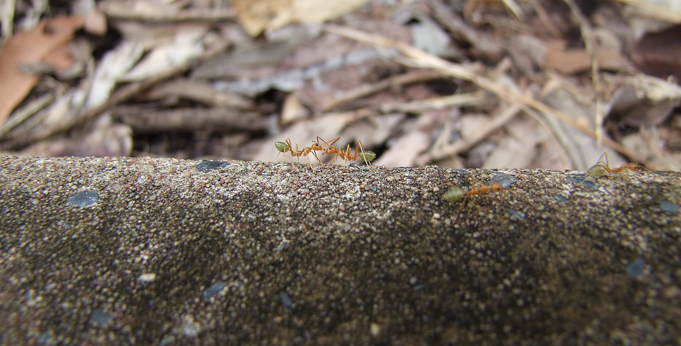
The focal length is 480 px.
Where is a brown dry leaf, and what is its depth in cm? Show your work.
Location: (581, 58)
Edge pixels: (545, 56), (628, 62)
Size in the image = √((628 - 545)² + (62 - 56)²) = 83 px
True size ≈ 2.2 cm
Distance from the camera = focal length · true size / size in the image = 480 · 2.2 / 83 = 12.7 cm
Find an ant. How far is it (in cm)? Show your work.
Location: (468, 193)
Edge pixels: (421, 190), (502, 189)
Size in the image = √((502 - 421)² + (190 - 189)²) = 81 px
True size ≈ 1.0 cm
Distance from the camera = focal length · true size / size in the image = 480 · 1.0 / 81 = 5.9 cm
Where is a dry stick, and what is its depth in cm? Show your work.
Location: (474, 79)
Edge pixels: (327, 24), (645, 160)
Size in the image = √((645 - 327)² + (160 - 24)²) = 346 px
True size ≈ 9.1 cm
Distance from the camera = focal length · true size / size in the image = 480 · 9.1 / 346 = 12.6 cm
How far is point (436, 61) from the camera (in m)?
0.126
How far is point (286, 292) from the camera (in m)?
0.055
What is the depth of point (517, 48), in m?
0.132
